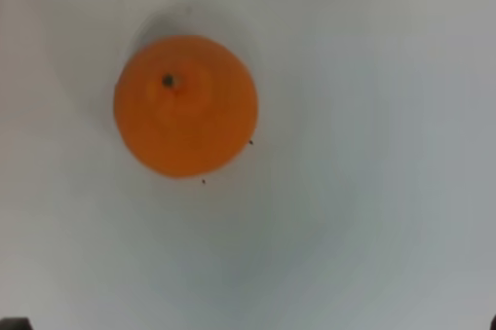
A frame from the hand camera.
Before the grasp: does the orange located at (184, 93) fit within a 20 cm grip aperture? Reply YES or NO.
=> YES
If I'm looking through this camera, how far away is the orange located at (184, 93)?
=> 31.0 cm
